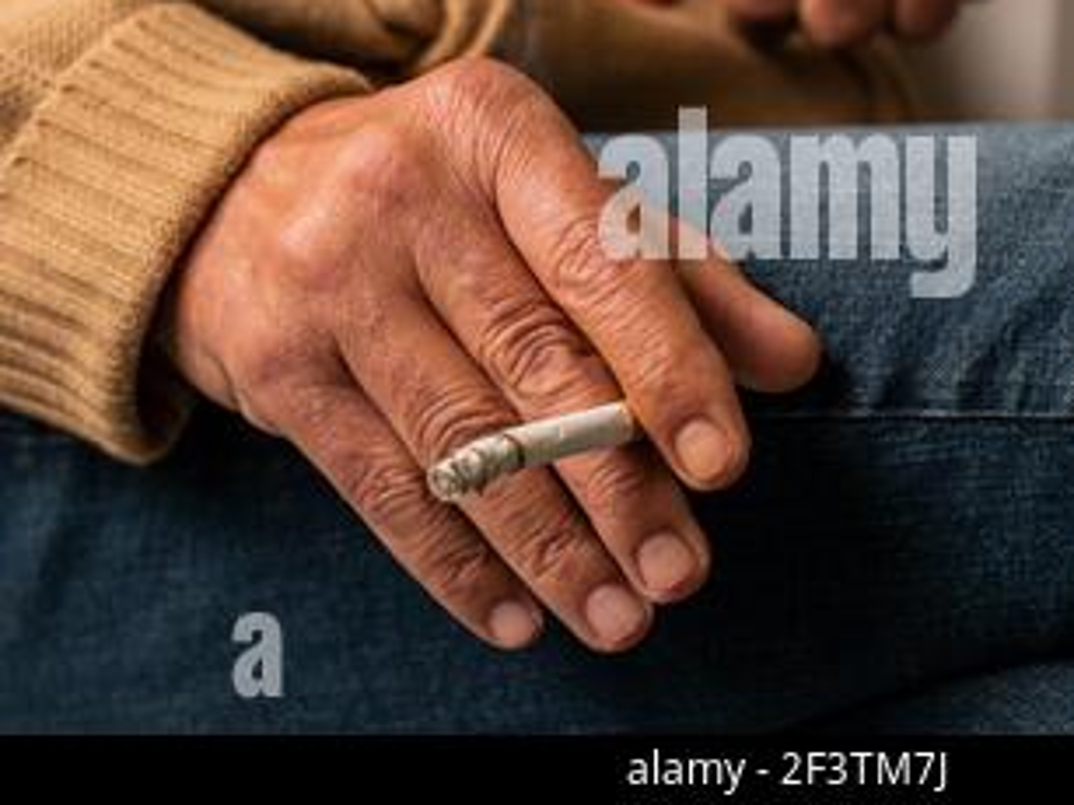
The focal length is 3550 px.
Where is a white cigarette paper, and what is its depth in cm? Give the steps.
Position in the image: (530, 449)
Edge pixels: (428, 481), (631, 414)
Apparent size = sqrt((631 - 428)^2 + (481 - 414)^2) = 214 px
True size ≈ 4.4 cm
Depth = focal length * true size / apparent size = 3550 * 4.4 / 214 = 73.0 cm
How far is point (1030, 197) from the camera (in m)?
0.77
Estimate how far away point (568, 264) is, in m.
0.75
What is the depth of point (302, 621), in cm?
80.6
